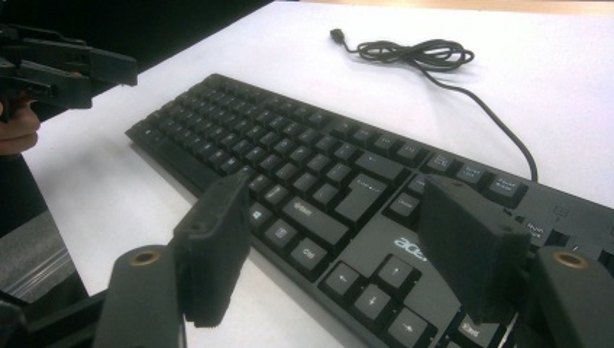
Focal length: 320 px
> Is the point at column 527, row 34 more remote from the camera than the point at column 312, row 134? (Y/N)
Y.
> How do the point at column 535, row 183 and the point at column 77, row 70 compare, which is closer to the camera?
I'd say the point at column 535, row 183.
> Which is nearer to us in this shot, the point at column 475, row 244 or the point at column 361, row 100?
The point at column 475, row 244, I think.
> From this vantage point, how far off is the point at column 391, row 92?
Around 0.308 m.
> what is distance between the point at column 391, row 92 and the point at column 77, row 70
Around 0.284 m, point to point.
